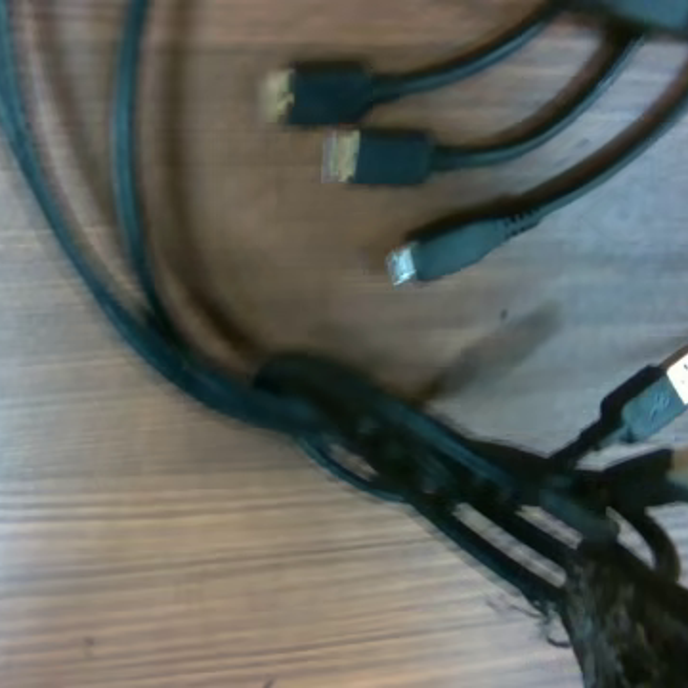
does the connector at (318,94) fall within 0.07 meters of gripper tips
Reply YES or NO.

NO

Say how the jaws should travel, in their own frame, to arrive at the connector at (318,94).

0.010 meters right, then 0.061 meters up, then 0.092 meters forward

